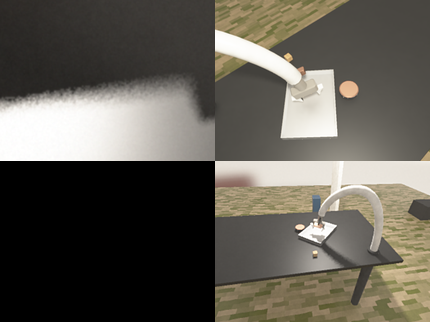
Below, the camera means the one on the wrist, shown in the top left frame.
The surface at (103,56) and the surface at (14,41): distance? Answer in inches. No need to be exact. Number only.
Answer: 1
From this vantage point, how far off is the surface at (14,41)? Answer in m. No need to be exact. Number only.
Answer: 0.11
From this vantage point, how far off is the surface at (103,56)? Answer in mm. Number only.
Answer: 121
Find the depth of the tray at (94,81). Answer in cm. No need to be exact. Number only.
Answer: 12
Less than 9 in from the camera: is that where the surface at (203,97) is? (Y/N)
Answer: Y
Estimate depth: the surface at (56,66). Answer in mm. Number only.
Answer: 119
